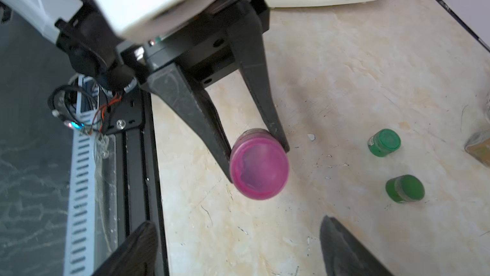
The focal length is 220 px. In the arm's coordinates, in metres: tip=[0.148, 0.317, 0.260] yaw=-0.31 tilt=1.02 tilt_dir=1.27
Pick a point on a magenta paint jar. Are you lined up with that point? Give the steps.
Magenta paint jar: at (259, 159)
Going straight down, the gripper lands at: (238, 246)
Offset right in the image ≈ 0.011 m
Offset up in the image ≈ 0.034 m
Image right, in the arm's axes = (cos(yaw), sin(yaw)) = (cos(-0.31), sin(-0.31)) = (0.952, -0.305)
Image up, in the arm's axes = (-sin(yaw), cos(yaw)) = (0.305, 0.952)
Move = offset right × image right + offset up × image up = 0.011 × (0.952, -0.305) + 0.034 × (0.305, 0.952) = (0.021, 0.029) m
New position = tip + move = (0.148, 0.317) + (0.021, 0.029) = (0.169, 0.346) m
Length of the move = √(0.021² + 0.029²) = 0.036 m
Lined up (within 0.02 m)? 0.036 ≥ 0.02, so no
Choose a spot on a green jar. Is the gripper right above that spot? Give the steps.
Green jar: at (385, 142)
Going straight down, the gripper lands at: (238, 246)
Offset right in the image ≈ 0.225 m
Offset up in the image ≈ 0.131 m
Image right, in the arm's axes = (cos(yaw), sin(yaw)) = (cos(-0.31), sin(-0.31)) = (0.952, -0.305)
Image up, in the arm's axes = (-sin(yaw), cos(yaw)) = (0.305, 0.952)
Move = offset right × image right + offset up × image up = 0.225 × (0.952, -0.305) + 0.131 × (0.305, 0.952) = (0.254, 0.056) m
New position = tip + move = (0.148, 0.317) + (0.254, 0.056) = (0.402, 0.373) m
Length of the move = √(0.254² + 0.056²) = 0.260 m
Lined up (within 0.02 m)? 0.260 ≥ 0.02, so no
